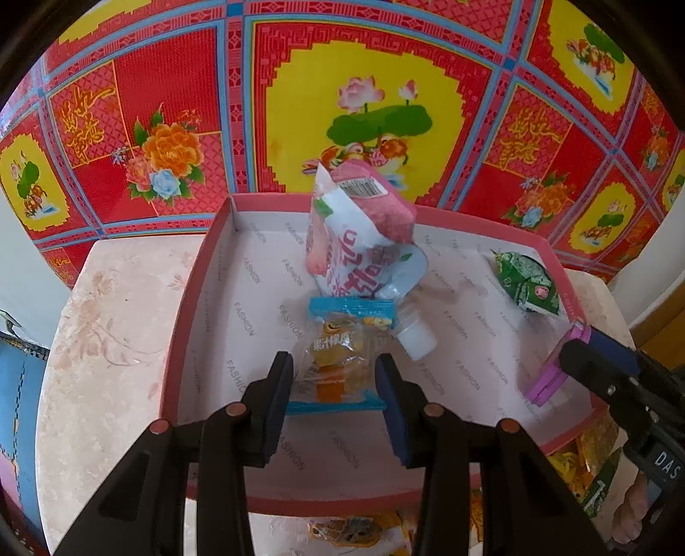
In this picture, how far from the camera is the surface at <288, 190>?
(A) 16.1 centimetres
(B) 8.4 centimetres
A
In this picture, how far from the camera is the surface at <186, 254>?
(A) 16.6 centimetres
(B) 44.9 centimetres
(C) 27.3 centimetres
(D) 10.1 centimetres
A
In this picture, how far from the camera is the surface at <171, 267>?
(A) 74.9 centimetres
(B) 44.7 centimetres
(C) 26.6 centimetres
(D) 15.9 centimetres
D
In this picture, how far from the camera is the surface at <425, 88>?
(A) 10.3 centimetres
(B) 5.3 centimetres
A
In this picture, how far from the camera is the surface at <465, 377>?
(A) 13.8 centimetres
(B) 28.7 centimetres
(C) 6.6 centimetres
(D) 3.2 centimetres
A
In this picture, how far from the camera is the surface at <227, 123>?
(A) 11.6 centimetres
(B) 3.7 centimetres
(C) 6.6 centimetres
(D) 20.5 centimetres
A
